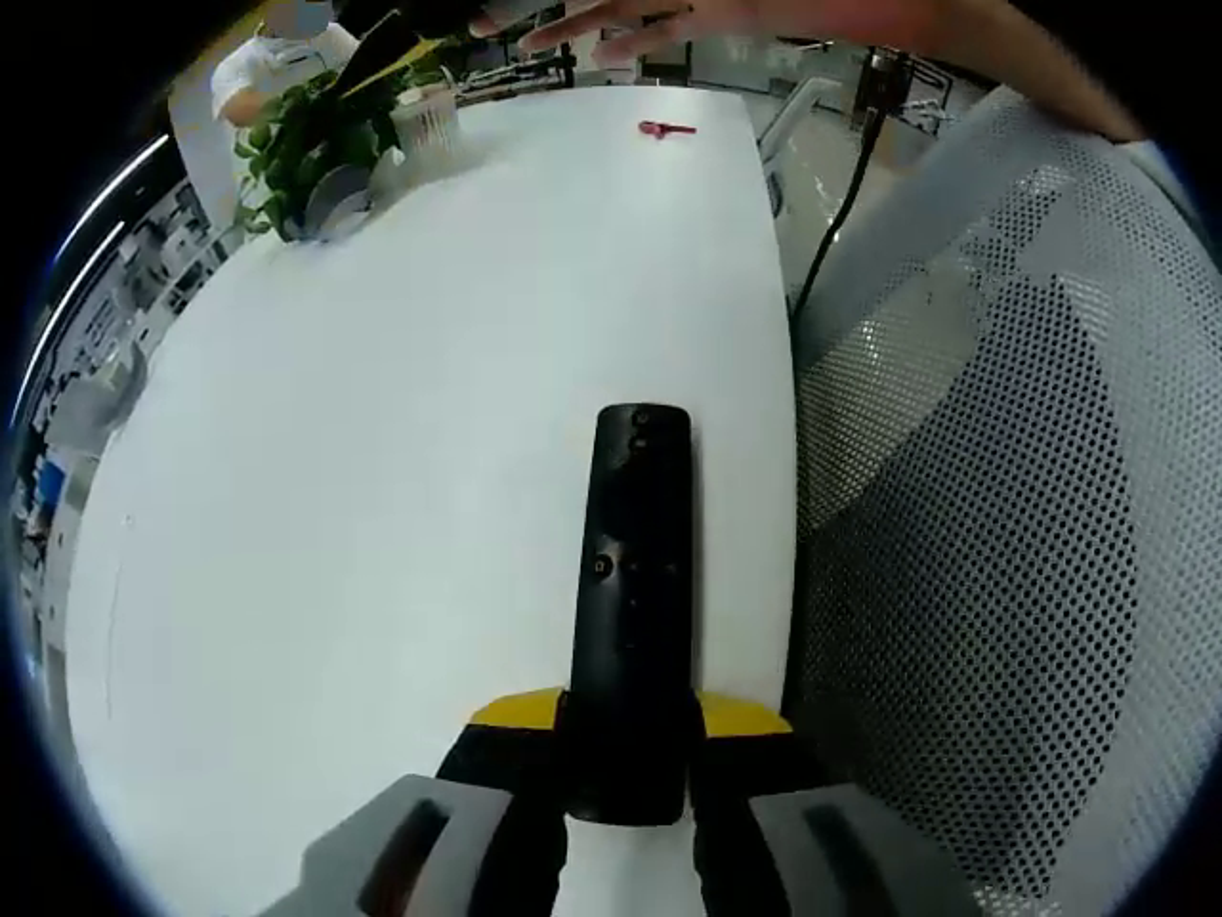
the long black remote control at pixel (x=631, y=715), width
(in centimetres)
About 3.5 centimetres
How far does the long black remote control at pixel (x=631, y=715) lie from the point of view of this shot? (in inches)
About 3.9 inches
